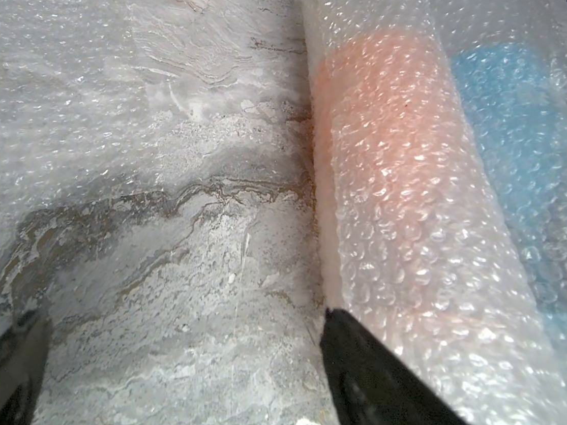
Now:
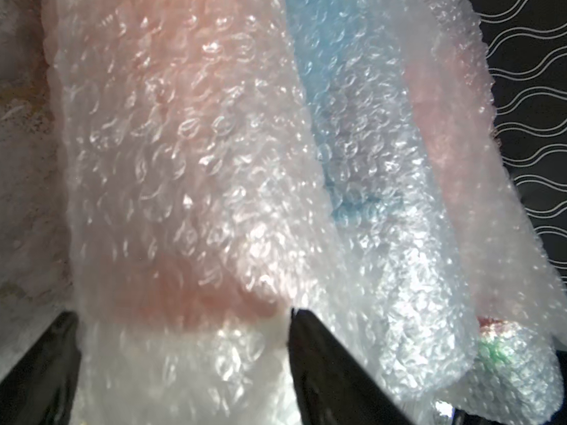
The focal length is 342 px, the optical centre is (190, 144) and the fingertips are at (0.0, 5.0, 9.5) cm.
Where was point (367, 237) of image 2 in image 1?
out of view
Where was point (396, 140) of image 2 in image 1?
out of view
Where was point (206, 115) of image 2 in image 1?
[417, 191]
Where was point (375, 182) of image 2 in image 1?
out of view
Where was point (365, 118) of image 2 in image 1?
out of view
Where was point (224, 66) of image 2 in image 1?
[428, 167]
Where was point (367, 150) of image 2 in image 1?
out of view
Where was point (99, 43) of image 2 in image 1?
[355, 153]
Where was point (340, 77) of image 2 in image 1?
[541, 196]
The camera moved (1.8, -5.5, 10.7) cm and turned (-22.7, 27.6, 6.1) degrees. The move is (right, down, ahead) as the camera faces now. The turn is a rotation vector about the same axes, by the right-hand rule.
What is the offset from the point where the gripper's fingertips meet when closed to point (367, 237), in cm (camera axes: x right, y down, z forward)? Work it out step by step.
Match in image 1: out of view, so can't triangulate
Estimated depth: about 13.7 cm
Right of the camera: about 7.1 cm
Down from the camera: about 3.5 cm
From the fingertips = (right, down, depth) - fingertips = (7.1, 3.5, 13.7) - (0.0, 5.0, 9.5) = (7.1, -1.5, 4.2) cm
Between the fingers? no
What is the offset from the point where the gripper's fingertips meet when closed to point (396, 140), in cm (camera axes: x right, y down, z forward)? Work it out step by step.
Match in image 1: out of view, so can't triangulate
Estimated depth: about 14.6 cm
Right of the camera = (x - centre x) * depth / focal length = (396 - 190) * 14.6 / 342 = 8.8 cm
Down from the camera = (y - centre y) * depth / focal length = (140 - 144) * 14.6 / 342 = -0.2 cm
From the fingertips = (right, down, depth) - fingertips = (8.8, -0.2, 14.6) - (0.0, 5.0, 9.5) = (8.8, -5.2, 5.1) cm
Between the fingers? no
